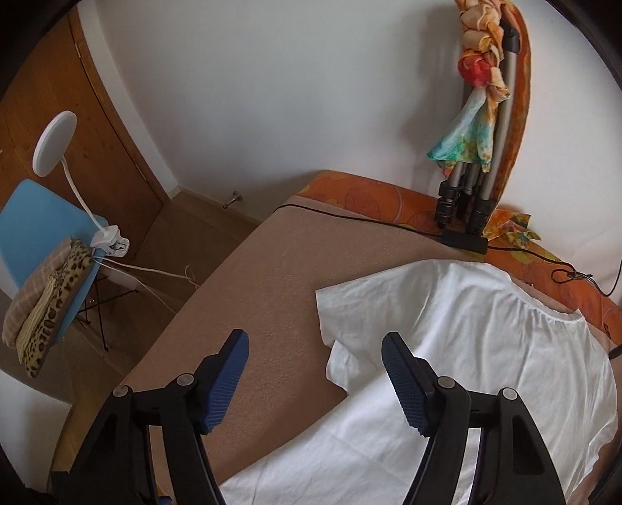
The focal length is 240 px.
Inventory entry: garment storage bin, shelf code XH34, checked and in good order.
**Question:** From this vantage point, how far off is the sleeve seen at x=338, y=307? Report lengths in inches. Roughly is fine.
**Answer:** 11 inches.

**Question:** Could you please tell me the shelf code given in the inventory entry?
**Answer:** XH34

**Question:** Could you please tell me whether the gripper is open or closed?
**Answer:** Open

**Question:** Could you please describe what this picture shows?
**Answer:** A white short-sleeved garment lies on a brown-covered surface in front of black gripper fingers, with a colourful scarf tied around a stand and a blue chair nearby.

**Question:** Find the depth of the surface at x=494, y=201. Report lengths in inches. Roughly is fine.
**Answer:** 9 inches.

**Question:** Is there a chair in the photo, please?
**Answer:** Yes, there is.

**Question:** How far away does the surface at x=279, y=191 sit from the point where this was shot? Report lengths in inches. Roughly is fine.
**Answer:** 26 inches.

